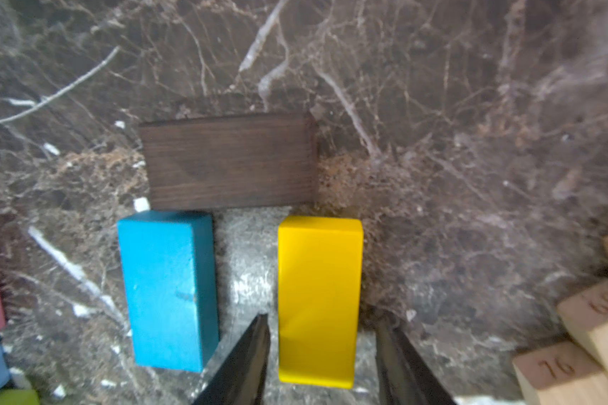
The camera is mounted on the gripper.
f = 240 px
Q: In its own camera frame, must the tool tip rise or drop to point straight at the yellow block at <320, 274>?
A) up
B) down
A: A)
Q: Distance of the yellow block at <320, 274> from the lens?
A) 19 centimetres
B) 13 centimetres
C) 8 centimetres
D) 28 centimetres
A: C)
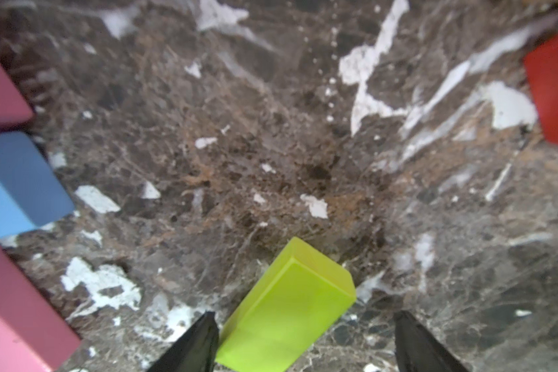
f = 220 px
Q: In its own camera frame, must the tool tip rise or drop to point straight at the green block at <285, 315>?
A) up
B) down
A: A)
Q: Distance of the green block at <285, 315> from the lens?
A) 4 centimetres
B) 2 centimetres
C) 8 centimetres
D) 18 centimetres
A: C)
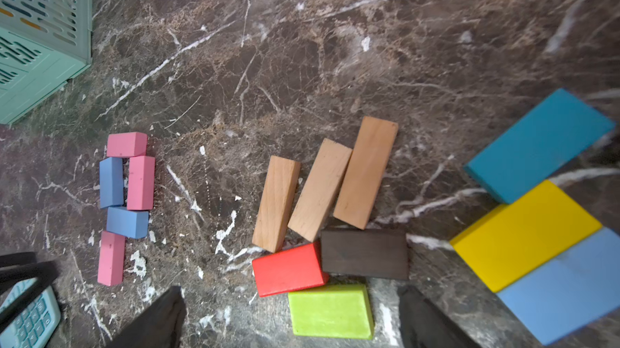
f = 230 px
Q: In its own camera frame, must the tool tip rise or drop to point straight at the green block at <330, 313>?
A) down
B) up
A: A)
Q: Distance of the green block at <330, 313> from the lens?
A) 32 centimetres
B) 9 centimetres
C) 17 centimetres
D) 61 centimetres
A: C)
